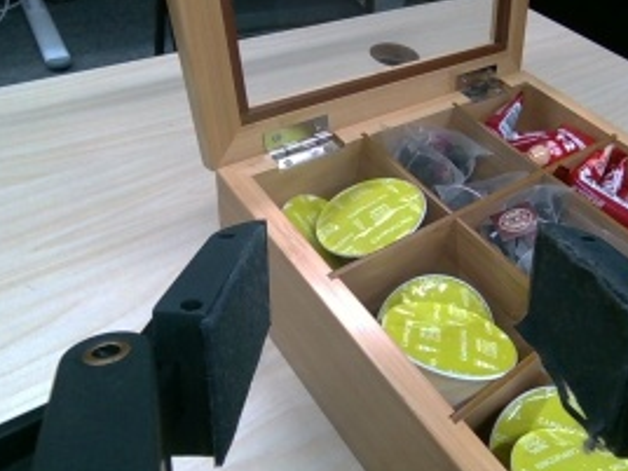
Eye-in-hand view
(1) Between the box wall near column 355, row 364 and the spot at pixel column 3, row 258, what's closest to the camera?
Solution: Going with the box wall near column 355, row 364.
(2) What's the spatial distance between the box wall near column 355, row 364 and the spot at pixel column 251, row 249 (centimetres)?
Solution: Just about 10.9 cm.
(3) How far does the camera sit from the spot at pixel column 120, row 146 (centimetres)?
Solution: The depth is 36.3 cm.
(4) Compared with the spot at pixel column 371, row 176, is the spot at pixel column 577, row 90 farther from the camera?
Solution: Yep.
